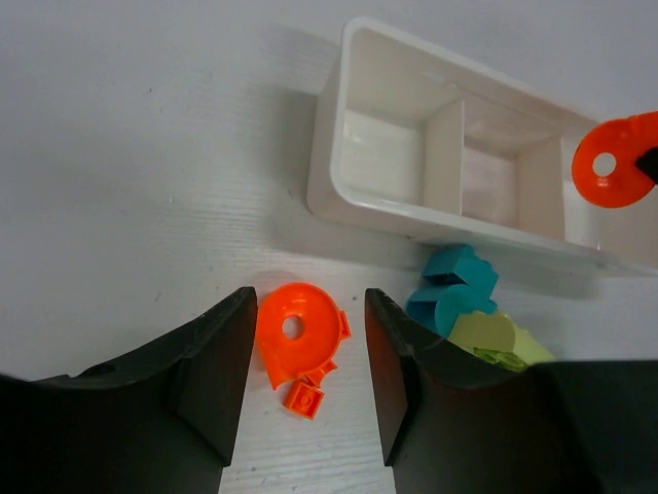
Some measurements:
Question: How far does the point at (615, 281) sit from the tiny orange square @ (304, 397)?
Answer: Approx. 29.1 cm.

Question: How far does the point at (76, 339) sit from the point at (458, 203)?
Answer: Approx. 20.8 cm.

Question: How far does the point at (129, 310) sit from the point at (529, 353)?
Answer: Approx. 19.4 cm.

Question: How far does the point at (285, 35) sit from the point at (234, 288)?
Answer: Approx. 15.9 cm.

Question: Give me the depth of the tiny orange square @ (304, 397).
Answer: Approx. 21.6 cm.

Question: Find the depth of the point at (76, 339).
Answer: Approx. 18.4 cm.

